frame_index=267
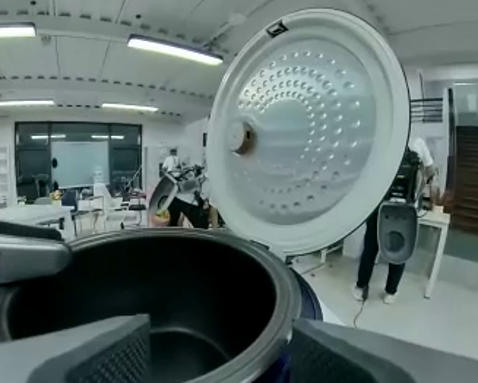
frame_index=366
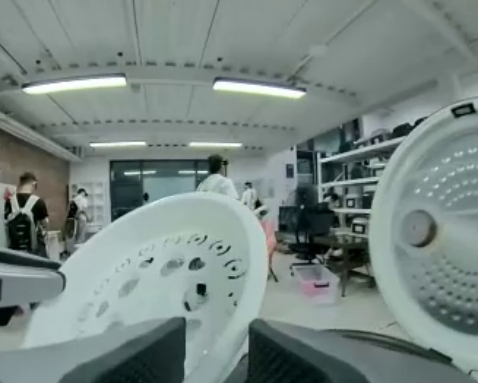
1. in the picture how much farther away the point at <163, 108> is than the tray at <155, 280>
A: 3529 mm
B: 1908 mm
A
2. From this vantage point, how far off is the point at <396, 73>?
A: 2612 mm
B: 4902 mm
A
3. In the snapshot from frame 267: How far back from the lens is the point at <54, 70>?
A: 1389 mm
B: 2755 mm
B
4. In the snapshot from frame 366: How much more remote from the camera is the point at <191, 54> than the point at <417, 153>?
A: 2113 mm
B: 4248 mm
A
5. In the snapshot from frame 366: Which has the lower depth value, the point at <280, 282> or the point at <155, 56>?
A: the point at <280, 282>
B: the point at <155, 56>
B
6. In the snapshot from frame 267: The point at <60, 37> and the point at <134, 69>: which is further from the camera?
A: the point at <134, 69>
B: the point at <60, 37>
A
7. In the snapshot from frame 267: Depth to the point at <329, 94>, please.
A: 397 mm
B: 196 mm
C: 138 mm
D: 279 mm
B
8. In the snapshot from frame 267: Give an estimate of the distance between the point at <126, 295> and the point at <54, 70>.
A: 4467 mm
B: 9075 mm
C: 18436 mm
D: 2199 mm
A
